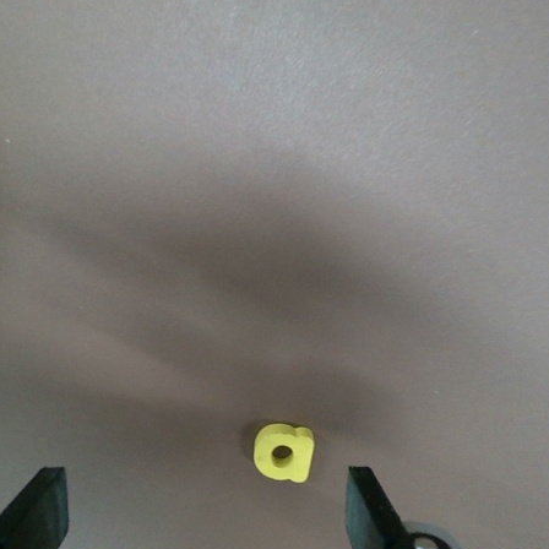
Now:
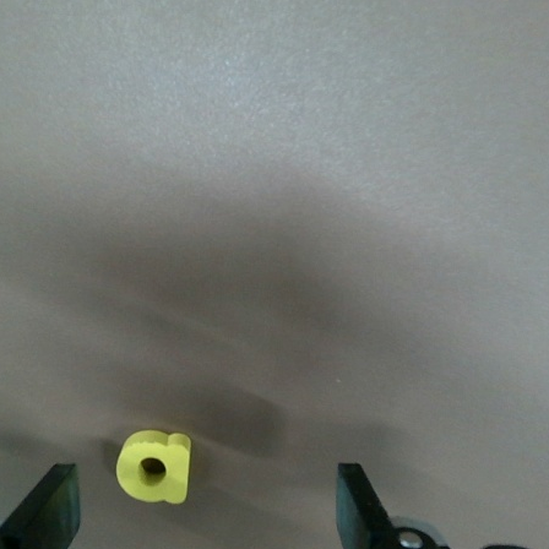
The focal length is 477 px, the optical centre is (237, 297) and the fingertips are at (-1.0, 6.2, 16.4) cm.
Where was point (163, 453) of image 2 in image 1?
[292, 442]
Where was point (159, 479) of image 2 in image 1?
[288, 462]
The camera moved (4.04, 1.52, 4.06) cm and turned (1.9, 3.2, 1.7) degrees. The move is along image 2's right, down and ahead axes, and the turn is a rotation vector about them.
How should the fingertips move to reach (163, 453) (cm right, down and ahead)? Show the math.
Same point in image 1: (292, 442)
Lens distortion: small
Without the rotation = (292, 442) rotated by (-1.9, -3.2, -1.7) degrees = (270, 457)
Disparity in x = 270 - 163 = 107 px
Pixels from centre = 270 - 237 = 33 px
Depth = (focal length · move right - pixels from centre · move ahead) / disparity = (477 · 4.04 - 33 · 4.06) / 107 = (1927.08 - 133.98) / 107 = 1793.1 / 107 = 16.8 cm
Right of the camera = (x - centre x) · depth / focal length = (163 - 237) · 16.8 / 477 = -2.6 cm
Down from the camera = (y - centre y) · depth / focal length = (453 - 297) · 16.8 / 477 = 5.5 cm
Offset = (right, down, depth) - fingertips = (-2.6, 5.5, 16.8) - (-1.0, 6.2, 16.4) = (-1.6, -0.7, 0.4) cm
Is that point where the fingertips would close? yes
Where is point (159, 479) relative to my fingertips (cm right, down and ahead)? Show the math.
Same point in image 1: (288, 462)
Lens distortion: small
Without the rotation = (288, 462) rotated by (-1.9, -3.2, -1.7) degrees = (267, 478)
Disparity in x = 267 - 159 = 108 px
Pixels from centre = 267 - 237 = 30 px
Depth = (focal length · move right - pixels from centre · move ahead) / disparity = (477 · 4.04 - 30 · 4.06) / 108 = (1927.08 - 121.8) / 108 = 1805.28 / 108 = 16.7 cm
Right of the camera = (x - centre x) · depth / focal length = (159 - 237) · 16.7 / 477 = -2.7 cm
Down from the camera = (y - centre y) · depth / focal length = (479 - 297) · 16.7 / 477 = 6.4 cm
Offset = (right, down, depth) - fingertips = (-2.7, 6.4, 16.7) - (-1.0, 6.2, 16.4) = (-1.7, 0.2, 0.3) cm
Is that point where the fingertips would close? yes
